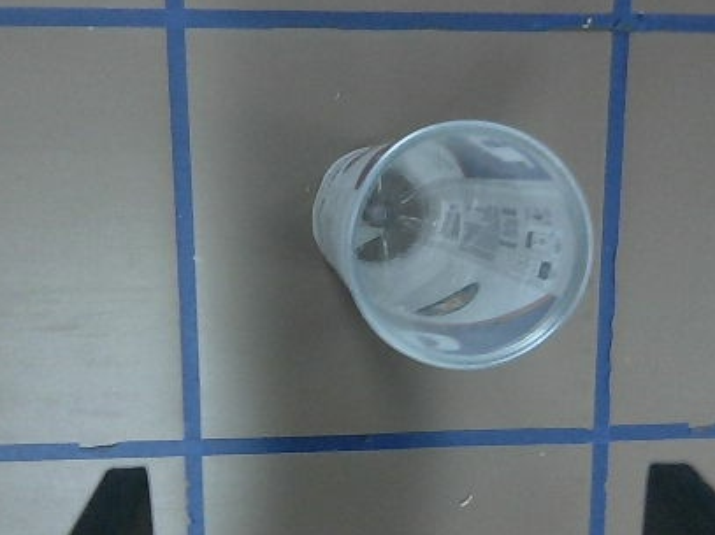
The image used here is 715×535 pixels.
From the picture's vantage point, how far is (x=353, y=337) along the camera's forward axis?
46.4 centimetres

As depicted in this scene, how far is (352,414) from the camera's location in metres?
0.47

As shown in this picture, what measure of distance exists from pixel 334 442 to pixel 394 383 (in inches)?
1.92

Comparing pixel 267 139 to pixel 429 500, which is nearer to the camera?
pixel 267 139

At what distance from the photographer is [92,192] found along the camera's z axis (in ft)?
1.43

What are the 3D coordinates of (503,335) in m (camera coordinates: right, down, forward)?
(0.048, 0.023, 0.273)

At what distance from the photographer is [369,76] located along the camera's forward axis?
44.5 centimetres

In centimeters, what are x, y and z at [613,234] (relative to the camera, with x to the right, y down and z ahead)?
(14.6, -1.9, 47.2)

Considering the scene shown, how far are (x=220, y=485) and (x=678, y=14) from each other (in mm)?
367

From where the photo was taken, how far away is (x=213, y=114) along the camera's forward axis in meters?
0.44

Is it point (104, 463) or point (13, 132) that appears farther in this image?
point (104, 463)

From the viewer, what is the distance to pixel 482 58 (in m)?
0.45

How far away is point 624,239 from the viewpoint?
0.47m

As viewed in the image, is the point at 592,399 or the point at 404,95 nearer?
the point at 404,95

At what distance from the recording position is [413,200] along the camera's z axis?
1.497ft

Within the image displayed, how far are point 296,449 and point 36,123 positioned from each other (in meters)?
0.23

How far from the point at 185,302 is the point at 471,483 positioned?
0.20m

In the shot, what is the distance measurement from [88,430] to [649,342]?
1.068ft

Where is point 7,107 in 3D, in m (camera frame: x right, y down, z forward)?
(-0.183, -0.084, 0.427)

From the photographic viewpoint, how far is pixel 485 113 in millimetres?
454

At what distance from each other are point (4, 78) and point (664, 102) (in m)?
0.36
